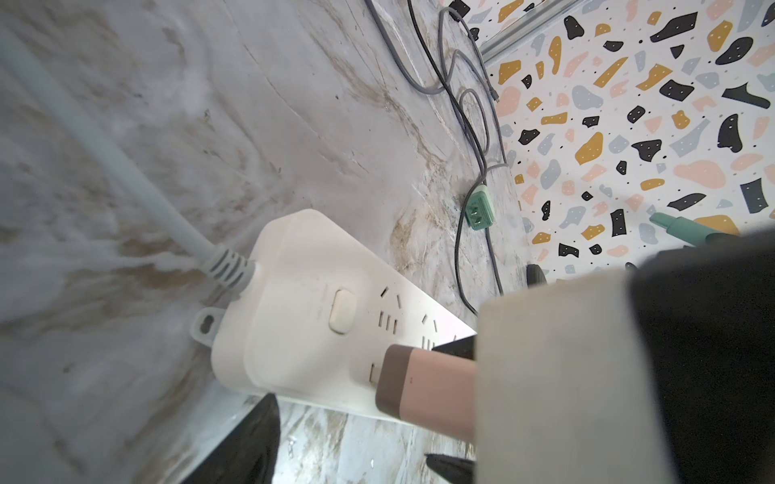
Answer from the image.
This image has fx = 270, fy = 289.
- To make 'the white power strip is ___ the camera than the green charger' false, which would you put in the blank, closer to or farther from?
- farther from
- Would it be wrong to say the gripper is to the right of the green charger in the wrist camera image?
- yes
- Looking through the camera, which side of the green charger does the white power strip sit on, right or left?
- left
- If the green charger and the white power strip were lined up directly in front of the lens without changing how far each is from it, which would be at least partly hidden, the green charger or the white power strip?
- the green charger
